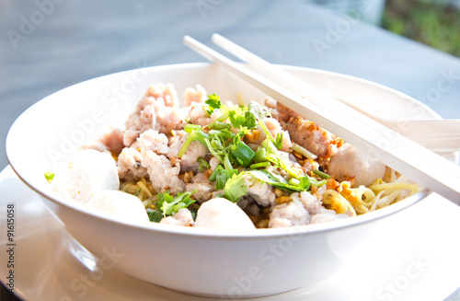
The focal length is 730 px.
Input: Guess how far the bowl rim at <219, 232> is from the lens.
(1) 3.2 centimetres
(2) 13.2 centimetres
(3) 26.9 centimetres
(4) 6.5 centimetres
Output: 3
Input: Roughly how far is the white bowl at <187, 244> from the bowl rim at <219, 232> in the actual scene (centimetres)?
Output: 1.3 centimetres
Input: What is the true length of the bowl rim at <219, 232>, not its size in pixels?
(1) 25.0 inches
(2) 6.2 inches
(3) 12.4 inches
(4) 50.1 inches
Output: 2
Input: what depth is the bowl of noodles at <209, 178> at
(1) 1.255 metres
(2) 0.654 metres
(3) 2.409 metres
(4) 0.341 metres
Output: 4
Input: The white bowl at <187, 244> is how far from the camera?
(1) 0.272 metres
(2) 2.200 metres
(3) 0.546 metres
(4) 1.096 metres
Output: 1
